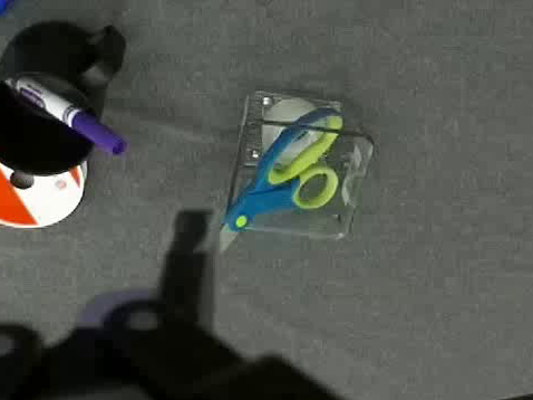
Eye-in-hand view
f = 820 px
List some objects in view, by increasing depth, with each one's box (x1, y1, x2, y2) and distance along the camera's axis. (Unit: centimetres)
purple marker: [8, 78, 127, 155]; 56.0 cm
blue and green scissors: [221, 107, 343, 250]; 66.2 cm
clear plastic container: [226, 91, 375, 239]; 68.0 cm

